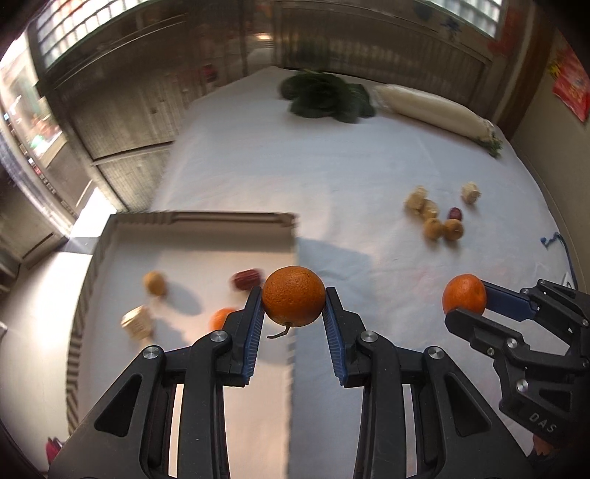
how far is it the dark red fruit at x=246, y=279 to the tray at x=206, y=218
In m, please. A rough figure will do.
0.07 m.
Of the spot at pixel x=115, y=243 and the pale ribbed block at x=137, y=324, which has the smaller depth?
The pale ribbed block at x=137, y=324.
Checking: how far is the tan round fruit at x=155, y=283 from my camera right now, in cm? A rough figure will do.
18 cm.
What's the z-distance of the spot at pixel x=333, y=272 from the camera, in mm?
213 mm.
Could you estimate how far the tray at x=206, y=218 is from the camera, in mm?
210 mm.
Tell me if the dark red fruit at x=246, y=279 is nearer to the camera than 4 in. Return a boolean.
False
